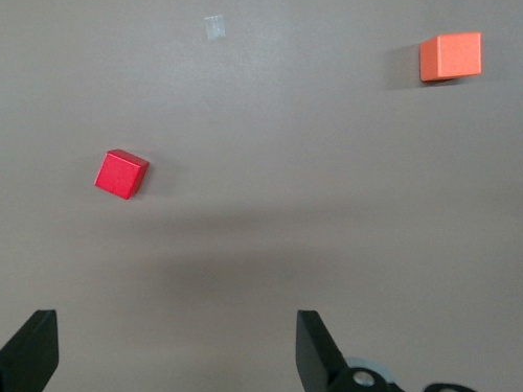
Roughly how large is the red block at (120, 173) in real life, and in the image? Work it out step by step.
True span: about 5.4 cm
Edge pixels: (101, 164), (140, 182)
Apparent span = sqrt((140 - 101)^2 + (182 - 164)^2) = 43 px
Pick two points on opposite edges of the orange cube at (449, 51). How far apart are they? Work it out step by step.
True span: about 5.2 cm
Edge pixels: (448, 33), (452, 77)
Apparent span = sqrt((452 - 448)^2 + (77 - 33)^2) = 44 px
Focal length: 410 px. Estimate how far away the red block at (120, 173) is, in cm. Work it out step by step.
Distance = focal length * true span / apparent span = 410 * 5.4 / 43 = 51.5 cm
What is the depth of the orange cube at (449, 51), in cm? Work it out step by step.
Distance = focal length * true span / apparent span = 410 * 5.2 / 44 = 48.5 cm
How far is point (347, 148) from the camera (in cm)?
54.0
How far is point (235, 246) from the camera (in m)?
0.566
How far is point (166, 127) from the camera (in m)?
0.555
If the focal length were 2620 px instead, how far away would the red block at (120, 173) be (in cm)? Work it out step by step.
Distance = focal length * true span / apparent span = 2620 * 5.4 / 43 = 329.0 cm
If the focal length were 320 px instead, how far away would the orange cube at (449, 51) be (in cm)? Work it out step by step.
Distance = focal length * true span / apparent span = 320 * 5.2 / 44 = 37.8 cm
